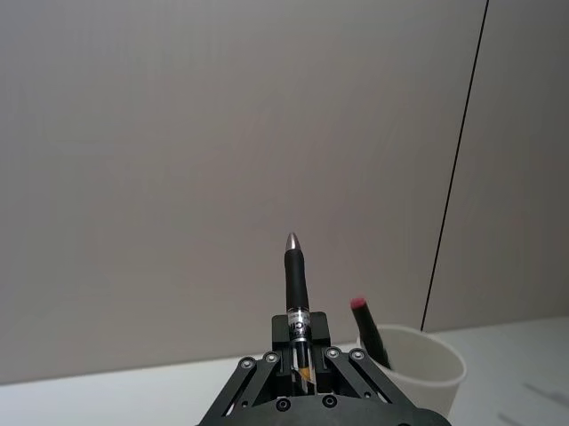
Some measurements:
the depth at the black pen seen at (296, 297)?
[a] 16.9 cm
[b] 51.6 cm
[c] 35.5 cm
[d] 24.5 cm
a
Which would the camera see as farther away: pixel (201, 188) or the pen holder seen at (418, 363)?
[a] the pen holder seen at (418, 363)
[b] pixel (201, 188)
b
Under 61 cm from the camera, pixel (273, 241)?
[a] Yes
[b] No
a
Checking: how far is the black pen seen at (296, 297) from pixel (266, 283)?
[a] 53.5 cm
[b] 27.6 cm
b
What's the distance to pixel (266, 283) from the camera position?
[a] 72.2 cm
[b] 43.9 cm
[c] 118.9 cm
b
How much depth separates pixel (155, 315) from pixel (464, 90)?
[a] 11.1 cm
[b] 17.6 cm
a
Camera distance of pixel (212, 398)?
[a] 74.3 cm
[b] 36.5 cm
b
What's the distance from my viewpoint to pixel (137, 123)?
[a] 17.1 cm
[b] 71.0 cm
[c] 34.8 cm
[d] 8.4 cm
c
